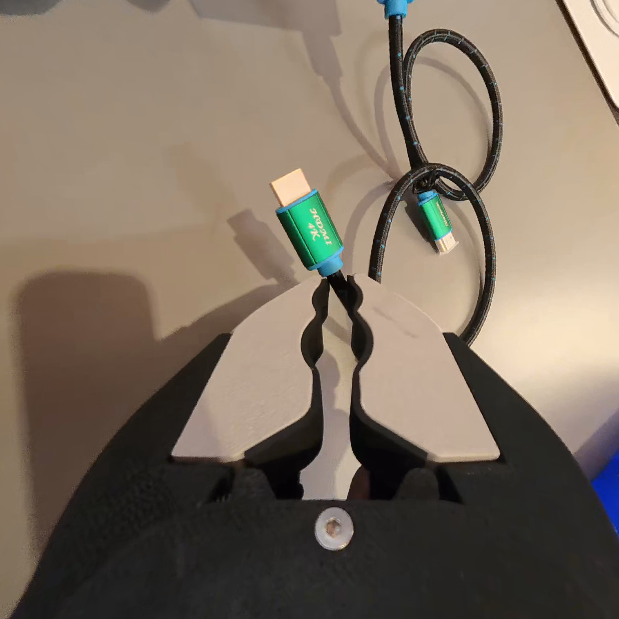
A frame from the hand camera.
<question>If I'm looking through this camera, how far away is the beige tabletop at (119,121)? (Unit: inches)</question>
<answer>I'd estimate 6.7 in.</answer>
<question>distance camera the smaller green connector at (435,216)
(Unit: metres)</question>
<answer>The depth is 0.198 m.</answer>
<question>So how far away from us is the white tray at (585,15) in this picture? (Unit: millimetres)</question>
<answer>I'd say 292 mm.</answer>
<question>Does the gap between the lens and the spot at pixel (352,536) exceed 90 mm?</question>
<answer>no</answer>
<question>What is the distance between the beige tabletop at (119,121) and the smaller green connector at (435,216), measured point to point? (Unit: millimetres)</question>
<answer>The distance is about 178 mm.</answer>
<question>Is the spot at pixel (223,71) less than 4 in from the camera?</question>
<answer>no</answer>
